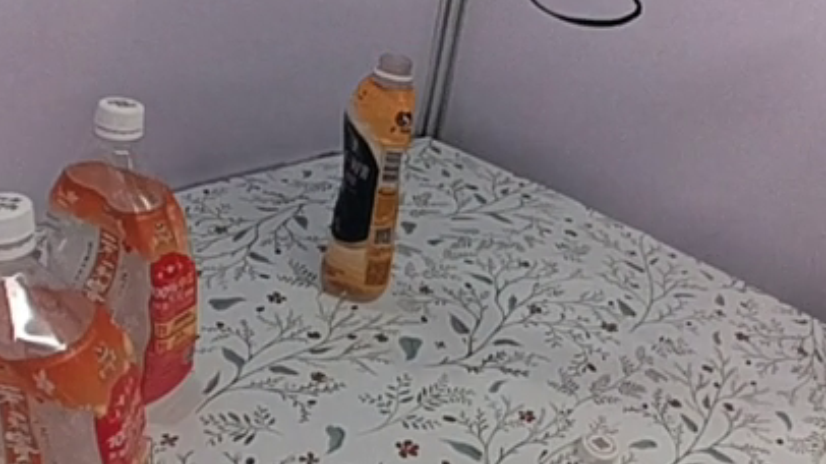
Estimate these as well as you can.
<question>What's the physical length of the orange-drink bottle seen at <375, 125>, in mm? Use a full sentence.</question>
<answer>The real-world length of the orange-drink bottle seen at <375, 125> comes to approximately 214 millimetres.</answer>
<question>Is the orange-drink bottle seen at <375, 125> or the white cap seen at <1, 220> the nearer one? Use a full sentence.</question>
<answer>The nearer to the camera, of the orange-drink bottle seen at <375, 125> and the white cap seen at <1, 220>, is the white cap.</answer>
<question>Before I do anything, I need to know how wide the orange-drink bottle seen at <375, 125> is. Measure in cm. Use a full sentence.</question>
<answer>A grasp on the orange-drink bottle seen at <375, 125> requires a jaw opening of about 4.5 centimetres.</answer>
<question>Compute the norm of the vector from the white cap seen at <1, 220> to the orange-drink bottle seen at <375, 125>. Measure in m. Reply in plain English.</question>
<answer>Straight-line distance, the white cap seen at <1, 220> to the orange-drink bottle seen at <375, 125>: 0.326 metres.</answer>
